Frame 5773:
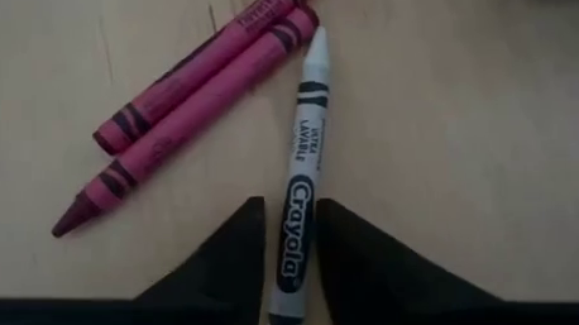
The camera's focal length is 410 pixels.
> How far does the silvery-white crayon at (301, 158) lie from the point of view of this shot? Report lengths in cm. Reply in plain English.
The scene depth at the silvery-white crayon at (301, 158) is 10.1 centimeters.
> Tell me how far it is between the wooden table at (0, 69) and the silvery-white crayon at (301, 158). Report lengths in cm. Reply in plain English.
Measured in 3D, the distance from the wooden table at (0, 69) to the silvery-white crayon at (301, 158) is 8.1 centimeters.
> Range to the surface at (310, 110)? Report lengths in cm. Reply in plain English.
As far as I can tell, the surface at (310, 110) is 10.2 centimeters from the camera.
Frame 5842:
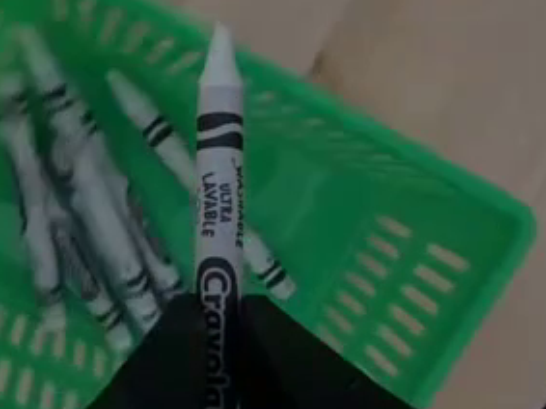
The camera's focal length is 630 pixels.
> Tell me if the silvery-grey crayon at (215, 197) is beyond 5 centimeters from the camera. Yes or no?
Yes.
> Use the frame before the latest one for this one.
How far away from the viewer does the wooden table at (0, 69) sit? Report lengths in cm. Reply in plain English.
From the lens, the wooden table at (0, 69) is about 9.9 centimeters away.
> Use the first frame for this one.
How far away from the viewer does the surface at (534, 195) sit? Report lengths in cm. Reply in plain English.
The z-distance from the camera to the surface at (534, 195) is 11.0 centimeters.
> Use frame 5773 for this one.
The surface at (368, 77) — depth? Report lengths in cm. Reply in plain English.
The range from the camera to the surface at (368, 77) is 11.0 centimeters.
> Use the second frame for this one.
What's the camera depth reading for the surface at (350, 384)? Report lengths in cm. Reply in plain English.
The range from the camera to the surface at (350, 384) is 7.5 centimeters.
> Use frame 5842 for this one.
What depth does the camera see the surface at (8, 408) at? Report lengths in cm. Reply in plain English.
The camera is separated from the surface at (8, 408) by 15.3 centimeters.
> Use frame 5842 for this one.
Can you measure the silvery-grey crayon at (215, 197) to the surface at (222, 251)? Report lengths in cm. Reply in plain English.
From the silvery-grey crayon at (215, 197) to the surface at (222, 251) it is 0.9 centimeters.
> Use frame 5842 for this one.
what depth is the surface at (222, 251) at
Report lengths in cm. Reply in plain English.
From the lens, the surface at (222, 251) is about 10.0 centimeters away.
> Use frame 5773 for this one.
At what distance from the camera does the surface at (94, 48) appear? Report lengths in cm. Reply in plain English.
The camera's distance to the surface at (94, 48) comes out to 10.3 centimeters.
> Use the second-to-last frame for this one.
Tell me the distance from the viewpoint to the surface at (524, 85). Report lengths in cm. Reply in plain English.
The camera sees the surface at (524, 85) at a depth of 11.4 centimeters.
